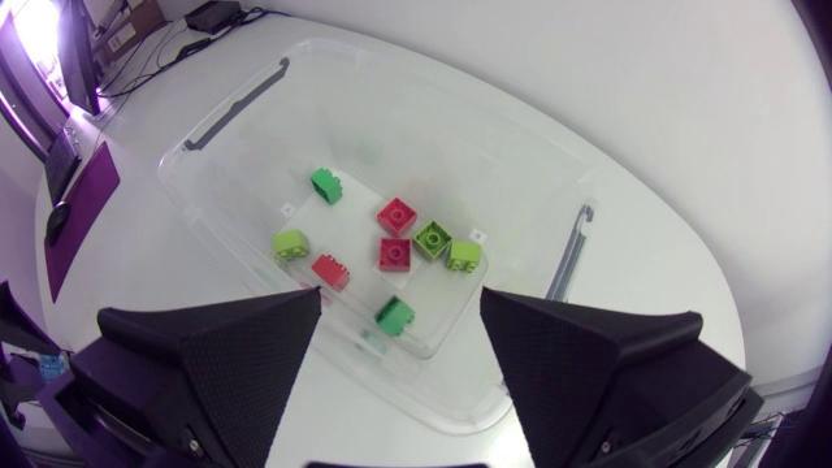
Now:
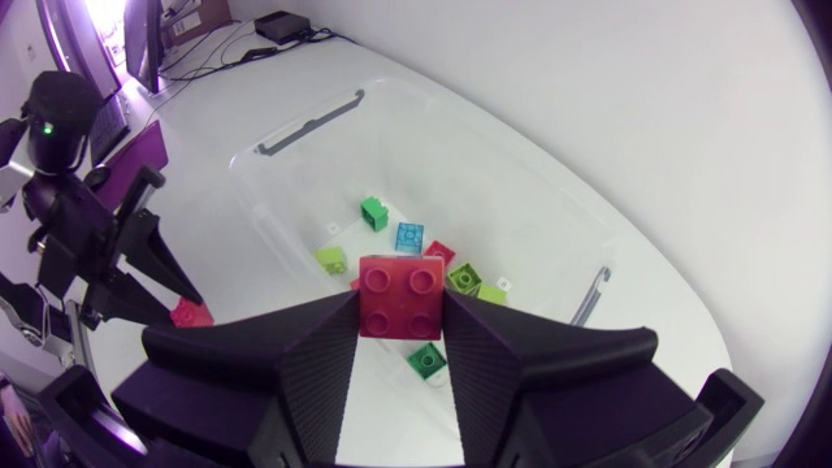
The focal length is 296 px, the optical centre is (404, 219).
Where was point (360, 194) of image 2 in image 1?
[308, 168]
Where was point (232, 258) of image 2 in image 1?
[195, 264]
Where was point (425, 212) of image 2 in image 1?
[381, 174]
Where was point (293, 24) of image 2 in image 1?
[223, 10]
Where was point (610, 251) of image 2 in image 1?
[589, 187]
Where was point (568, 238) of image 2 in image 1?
[539, 178]
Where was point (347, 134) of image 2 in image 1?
[280, 108]
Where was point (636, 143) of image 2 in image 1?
[598, 70]
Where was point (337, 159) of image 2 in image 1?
[274, 136]
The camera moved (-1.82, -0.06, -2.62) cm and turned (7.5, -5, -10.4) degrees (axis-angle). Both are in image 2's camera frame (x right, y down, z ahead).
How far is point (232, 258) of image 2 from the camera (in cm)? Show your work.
In image 1: (195, 264)
Lens distortion: too large to triangulate
Depth by eye: about 35.7 cm
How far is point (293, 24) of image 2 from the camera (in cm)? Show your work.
In image 1: (223, 10)
Lens distortion: too large to triangulate
Depth by eye: about 71.3 cm
